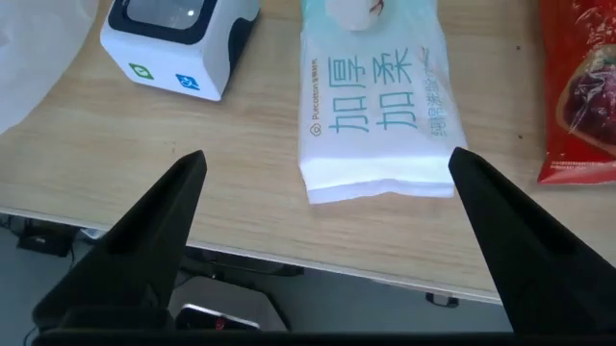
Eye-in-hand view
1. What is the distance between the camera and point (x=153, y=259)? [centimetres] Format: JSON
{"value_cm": 7.8}
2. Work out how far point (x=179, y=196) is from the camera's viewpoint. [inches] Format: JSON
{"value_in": 3.8}
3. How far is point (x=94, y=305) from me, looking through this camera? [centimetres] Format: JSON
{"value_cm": 6.2}
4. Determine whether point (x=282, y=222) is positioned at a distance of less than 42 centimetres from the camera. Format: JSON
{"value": true}
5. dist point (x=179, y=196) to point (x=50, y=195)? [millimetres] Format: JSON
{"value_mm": 266}
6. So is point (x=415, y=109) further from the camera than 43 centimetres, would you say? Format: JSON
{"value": false}
